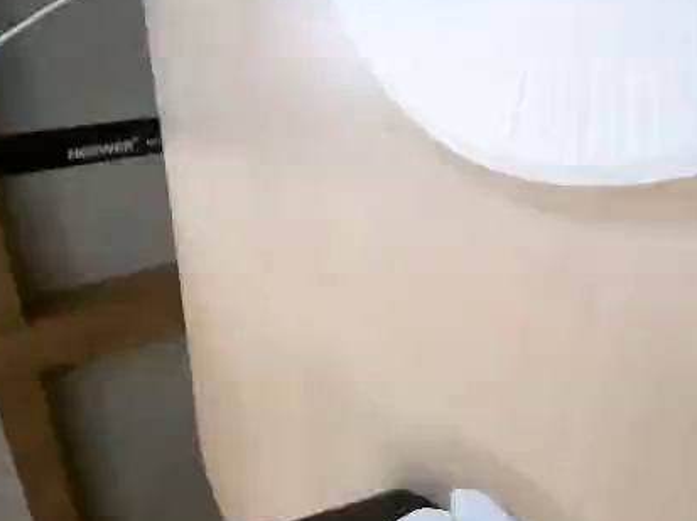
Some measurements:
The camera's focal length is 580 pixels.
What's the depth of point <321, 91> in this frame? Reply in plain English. I'd estimate 0.196 metres.
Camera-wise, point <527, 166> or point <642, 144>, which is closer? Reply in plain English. Point <642, 144> is nearer.
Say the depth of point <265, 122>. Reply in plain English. Approximately 0.231 metres.
